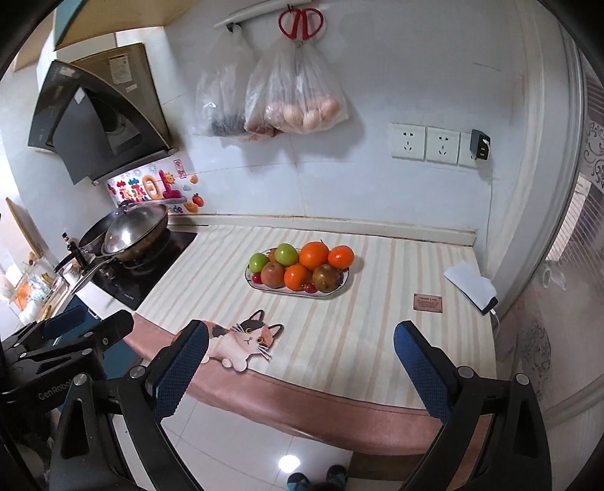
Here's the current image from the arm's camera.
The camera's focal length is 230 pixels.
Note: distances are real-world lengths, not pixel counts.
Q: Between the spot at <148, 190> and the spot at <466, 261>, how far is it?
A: 127.5 centimetres
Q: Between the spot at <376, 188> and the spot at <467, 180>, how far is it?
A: 25.9 centimetres
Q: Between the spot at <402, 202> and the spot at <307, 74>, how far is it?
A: 40.9 centimetres
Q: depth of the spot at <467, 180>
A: Maybe 47.0 centimetres.
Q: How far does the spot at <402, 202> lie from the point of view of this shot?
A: Looks like 59.2 centimetres.
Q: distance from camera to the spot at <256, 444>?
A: Looks like 88.1 centimetres.
